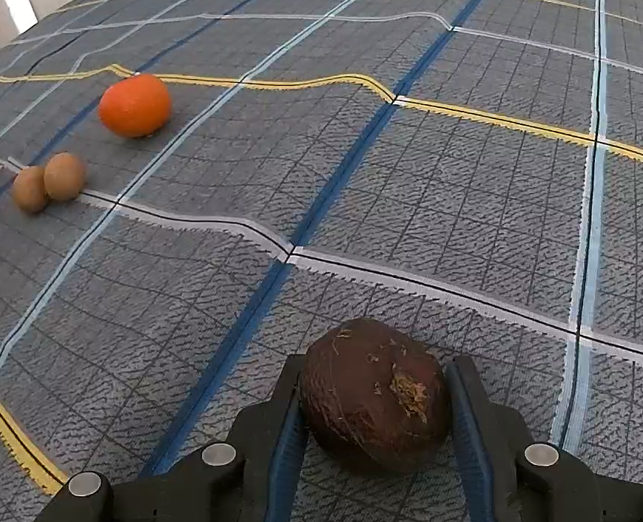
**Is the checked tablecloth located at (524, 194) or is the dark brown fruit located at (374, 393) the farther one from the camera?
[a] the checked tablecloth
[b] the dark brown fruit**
[a] the checked tablecloth

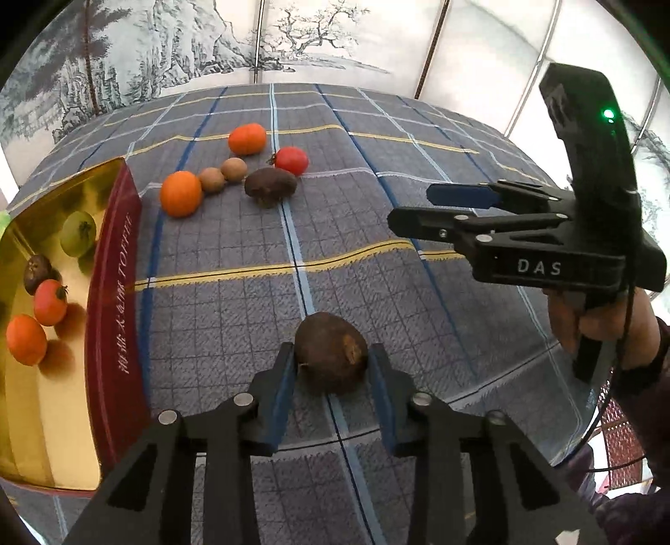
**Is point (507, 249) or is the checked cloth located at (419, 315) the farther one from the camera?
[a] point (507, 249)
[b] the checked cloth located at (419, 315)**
[b] the checked cloth located at (419, 315)

